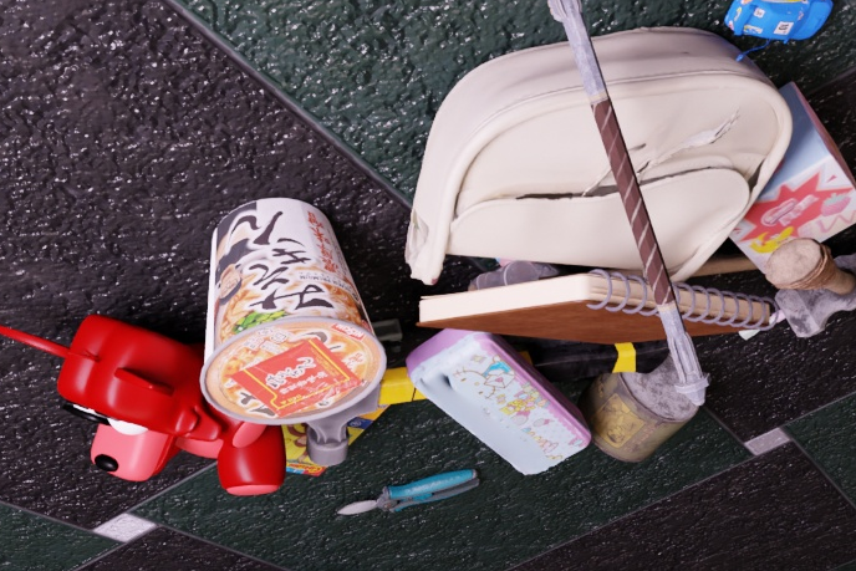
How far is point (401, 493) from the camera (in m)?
1.19
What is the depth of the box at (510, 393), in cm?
94.0
